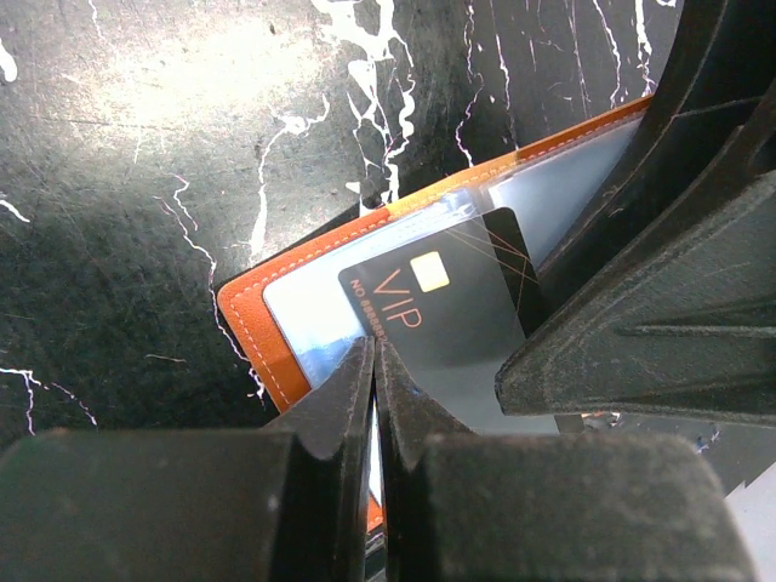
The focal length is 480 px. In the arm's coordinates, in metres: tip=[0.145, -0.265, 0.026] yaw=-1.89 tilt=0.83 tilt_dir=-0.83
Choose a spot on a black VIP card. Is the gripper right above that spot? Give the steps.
Black VIP card: pixel (444, 309)
Where the gripper would land: (356, 343)
Error right in the image ≈ 0.021 m
Error up in the image ≈ 0.013 m
Image right, in the arm's axes = (cos(yaw), sin(yaw)) = (cos(-1.89), sin(-1.89)) = (-0.314, -0.949)
Image up, in the arm's axes = (-sin(yaw), cos(yaw)) = (0.949, -0.314)
Move = error right × image right + error up × image up = 0.021 × (-0.314, -0.949) + 0.013 × (0.949, -0.314) = (0.006, -0.024) m
New position = tip + move = (0.145, -0.265) + (0.006, -0.024) = (0.151, -0.289) m
Distance to move = √(0.006² + (-0.024)²) = 0.025 m
Lined up (within 0.02 m)? 0.025 ≥ 0.02, so no
